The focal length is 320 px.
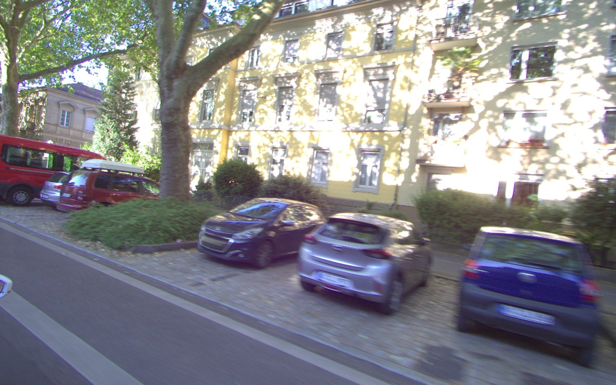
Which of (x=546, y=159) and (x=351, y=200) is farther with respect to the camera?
(x=351, y=200)

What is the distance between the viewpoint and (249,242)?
6.53 m

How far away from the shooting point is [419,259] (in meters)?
6.08

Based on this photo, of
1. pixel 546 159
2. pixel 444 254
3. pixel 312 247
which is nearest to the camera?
pixel 312 247

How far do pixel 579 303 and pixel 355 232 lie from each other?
2.88 meters

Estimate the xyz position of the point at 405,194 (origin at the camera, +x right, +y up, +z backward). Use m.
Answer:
(4.95, 0.31, -16.30)

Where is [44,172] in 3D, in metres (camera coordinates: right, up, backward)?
(-10.30, 1.05, -12.29)

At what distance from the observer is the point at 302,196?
16.2 m

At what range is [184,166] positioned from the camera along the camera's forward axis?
927cm

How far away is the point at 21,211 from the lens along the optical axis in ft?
35.7

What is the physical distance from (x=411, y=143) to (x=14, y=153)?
1675cm

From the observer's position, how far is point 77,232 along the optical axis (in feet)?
25.1

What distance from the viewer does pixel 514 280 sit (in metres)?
4.10

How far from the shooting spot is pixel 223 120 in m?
22.4

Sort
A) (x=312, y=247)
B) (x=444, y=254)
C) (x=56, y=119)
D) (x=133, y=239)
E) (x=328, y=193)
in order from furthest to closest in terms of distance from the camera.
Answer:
(x=56, y=119) > (x=328, y=193) > (x=444, y=254) > (x=133, y=239) > (x=312, y=247)

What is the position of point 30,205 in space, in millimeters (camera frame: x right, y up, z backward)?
(-11181, -159, -12687)

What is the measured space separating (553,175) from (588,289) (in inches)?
468

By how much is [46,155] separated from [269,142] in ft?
38.3

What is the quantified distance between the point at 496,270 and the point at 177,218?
726cm

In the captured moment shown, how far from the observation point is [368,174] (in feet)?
57.8

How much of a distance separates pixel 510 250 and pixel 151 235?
705 cm

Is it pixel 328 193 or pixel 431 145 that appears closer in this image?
pixel 431 145

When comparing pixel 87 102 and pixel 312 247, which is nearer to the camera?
pixel 312 247
